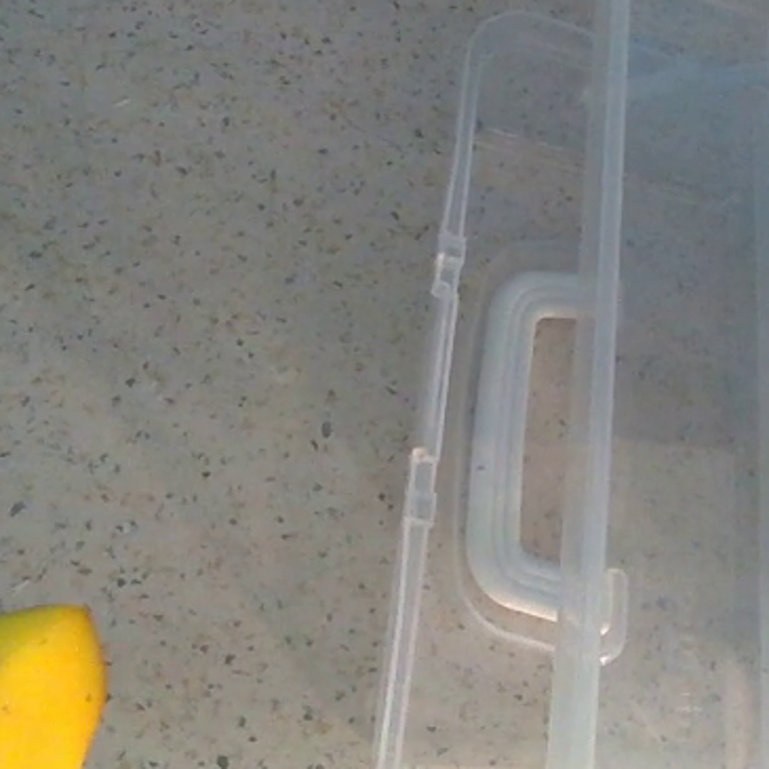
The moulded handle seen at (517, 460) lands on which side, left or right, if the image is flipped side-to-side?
left
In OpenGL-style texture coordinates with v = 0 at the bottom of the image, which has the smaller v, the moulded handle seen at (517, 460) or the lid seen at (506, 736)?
the lid
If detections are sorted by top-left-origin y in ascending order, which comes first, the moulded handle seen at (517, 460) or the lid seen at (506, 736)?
the moulded handle
